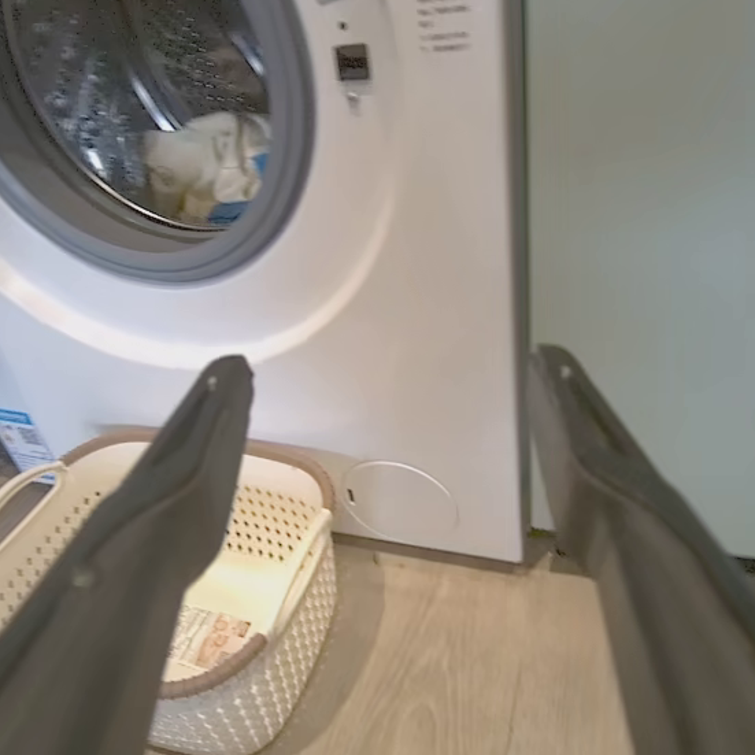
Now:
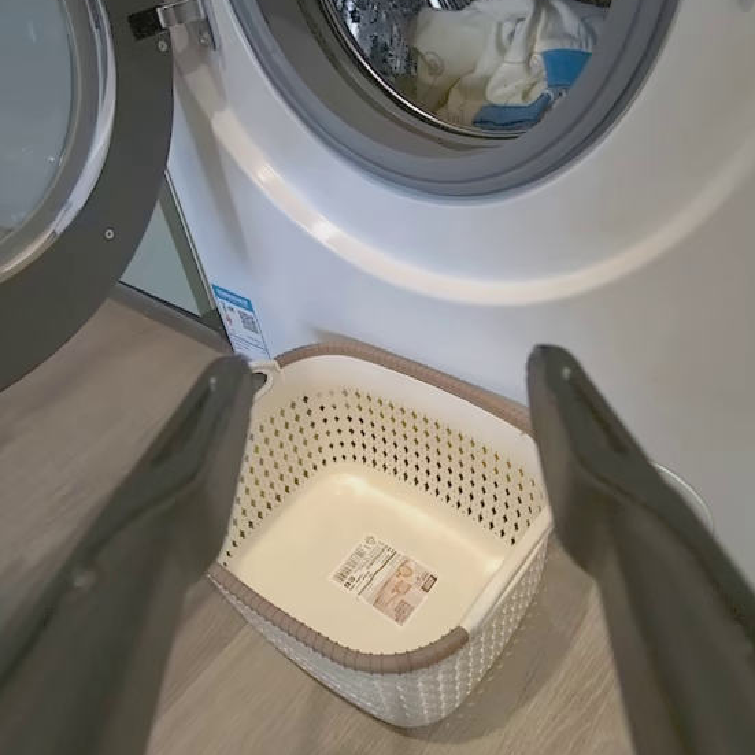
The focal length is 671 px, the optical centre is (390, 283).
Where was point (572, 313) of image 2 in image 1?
[300, 359]
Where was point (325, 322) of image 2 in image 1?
[103, 416]
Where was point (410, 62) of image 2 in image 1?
[147, 176]
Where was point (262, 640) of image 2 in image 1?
hidden
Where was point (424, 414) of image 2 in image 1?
hidden
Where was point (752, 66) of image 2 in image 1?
[374, 153]
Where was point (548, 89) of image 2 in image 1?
[267, 182]
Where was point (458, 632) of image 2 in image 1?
[257, 638]
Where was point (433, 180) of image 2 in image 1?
[174, 271]
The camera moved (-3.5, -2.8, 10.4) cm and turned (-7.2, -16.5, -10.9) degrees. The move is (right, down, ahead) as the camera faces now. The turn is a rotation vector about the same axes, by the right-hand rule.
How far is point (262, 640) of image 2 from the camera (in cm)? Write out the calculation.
Match in image 1: hidden, so can't triangulate
Depth by eye ≈ 54.8 cm
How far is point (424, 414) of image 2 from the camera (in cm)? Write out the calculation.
Match in image 1: hidden, so can't triangulate
Depth by eye ≈ 59.9 cm
